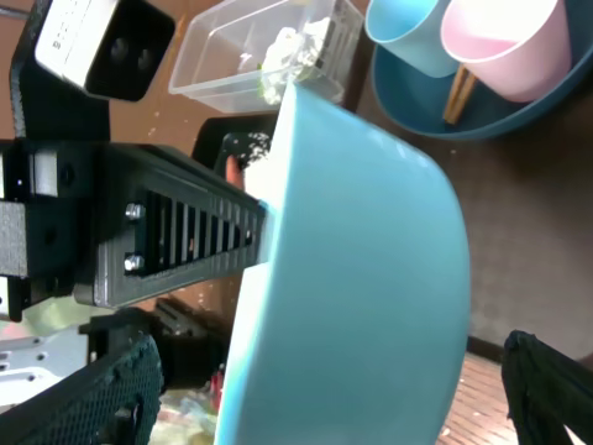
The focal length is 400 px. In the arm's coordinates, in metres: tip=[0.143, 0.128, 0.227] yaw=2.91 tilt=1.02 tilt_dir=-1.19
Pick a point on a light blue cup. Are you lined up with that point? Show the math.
Light blue cup: pixel (349, 340)
Spot straight below the gripper: (576, 367)
Gap right in the image ≈ 0.015 m (measured in the arm's xy plane; from this camera angle, the point appears left of the landing spot)
Gap up in the image ≈ 0.005 m
Image right, in the arm's axes = (cos(yaw), sin(yaw)) = (cos(2.91), sin(2.91)) = (-0.973, 0.230)
Image up, in the arm's axes = (-sin(yaw), cos(yaw)) = (-0.230, -0.973)
Move = gap right · image right + gap up · image up = 0.015 · (-0.973, 0.230) + 0.005 · (-0.230, -0.973) = (-0.016, -0.001) m
New position = tip + move = (0.143, 0.128) + (-0.016, -0.001) = (0.127, 0.127) m
Distance to move = √((-0.016)² + (-0.001)²) = 0.016 m
Lined up (within 0.02 m)? 0.016 < 0.02, so yes
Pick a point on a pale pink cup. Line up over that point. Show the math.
Pale pink cup: pixel (505, 37)
Spot straight below the gripper: (576, 367)
Gap right in the image ≈ 0.009 m (measured in the arm's xy plane; from this camera angle, the point appears left of the landing spot)
Gap up in the image ≈ 0.228 m
Image right, in the arm's axes = (cos(yaw), sin(yaw)) = (cos(2.91), sin(2.91)) = (-0.973, 0.230)
Image up, in the arm's axes = (-sin(yaw), cos(yaw)) = (-0.230, -0.973)
Move = gap right · image right + gap up · image up = 0.009 · (-0.973, 0.230) + 0.228 · (-0.230, -0.973) = (-0.061, -0.220) m
New position = tip + move = (0.143, 0.128) + (-0.061, -0.220) = (0.082, -0.092) m
Distance to move = √((-0.061)² + (-0.220)²) = 0.228 m
Lined up already (within 0.02 m)? 0.228 ≥ 0.02, so no
